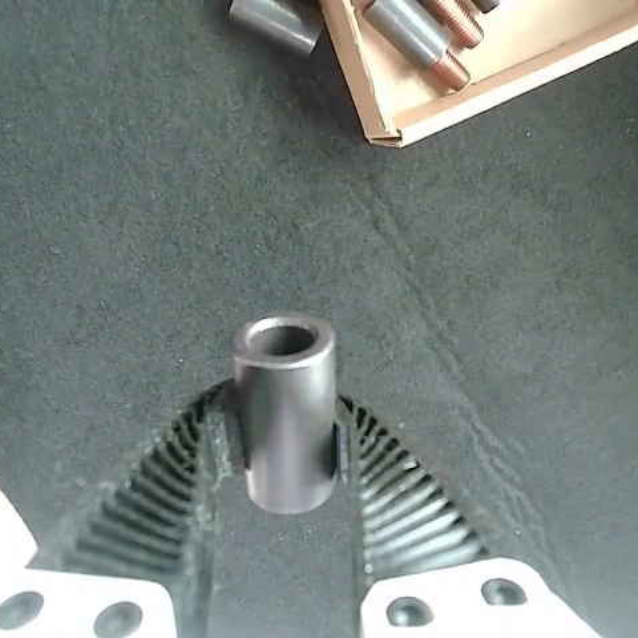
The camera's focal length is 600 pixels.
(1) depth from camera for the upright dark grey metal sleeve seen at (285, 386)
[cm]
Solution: 11
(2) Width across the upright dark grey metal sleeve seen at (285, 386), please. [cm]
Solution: 2
